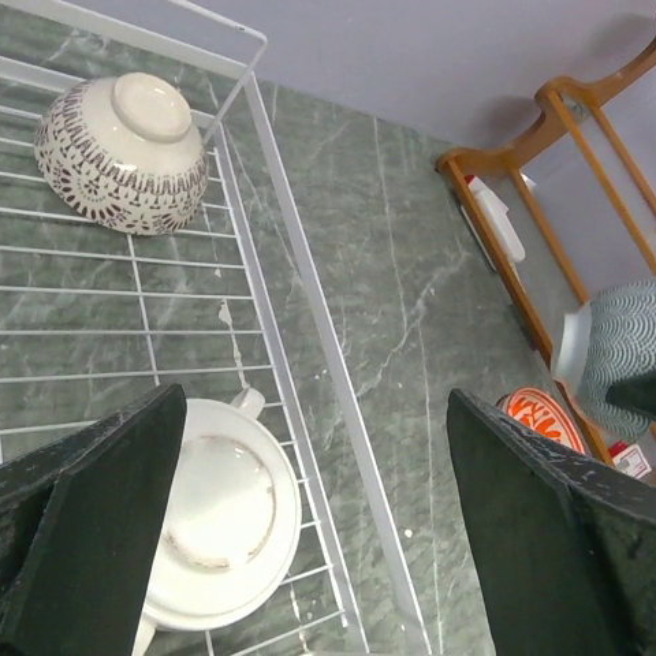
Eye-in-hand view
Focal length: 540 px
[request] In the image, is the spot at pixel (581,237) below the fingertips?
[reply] No
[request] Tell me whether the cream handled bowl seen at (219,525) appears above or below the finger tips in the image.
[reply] Below
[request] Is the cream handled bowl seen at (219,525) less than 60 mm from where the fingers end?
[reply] No
